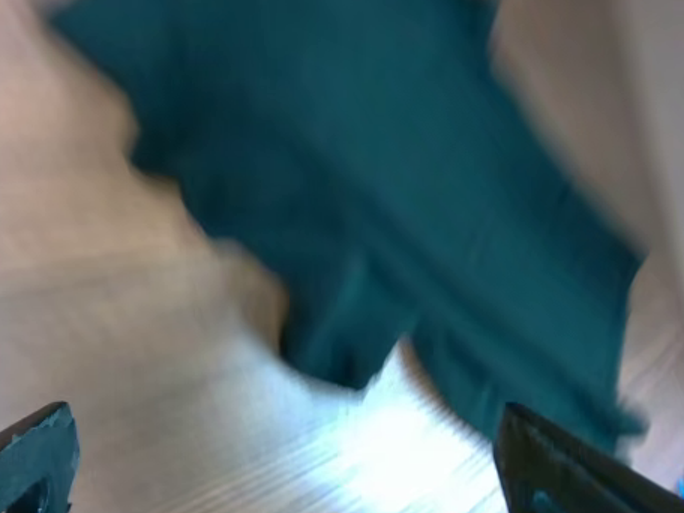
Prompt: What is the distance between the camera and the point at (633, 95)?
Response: Close to 0.759 m.

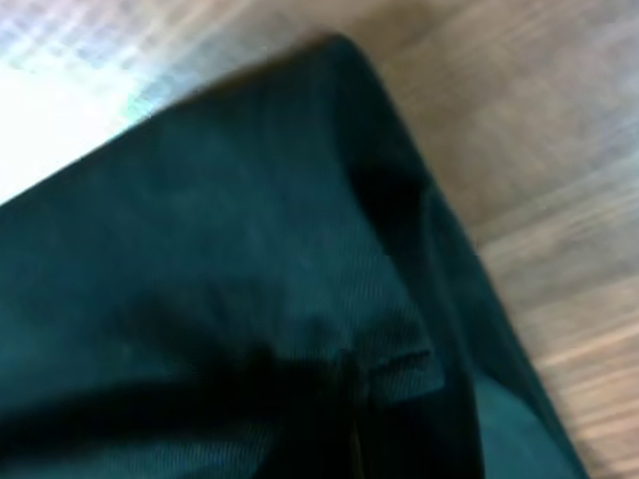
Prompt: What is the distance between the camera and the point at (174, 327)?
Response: Close to 0.132 m.

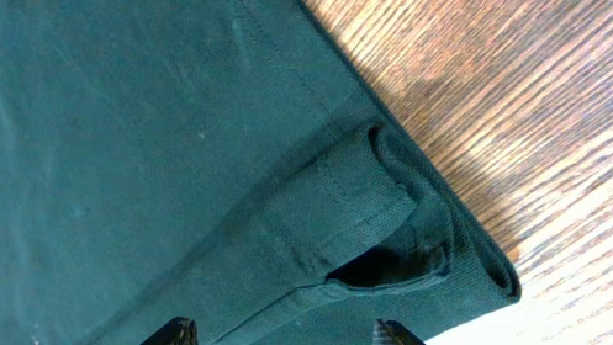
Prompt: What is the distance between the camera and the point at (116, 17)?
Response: Close to 0.168 m.

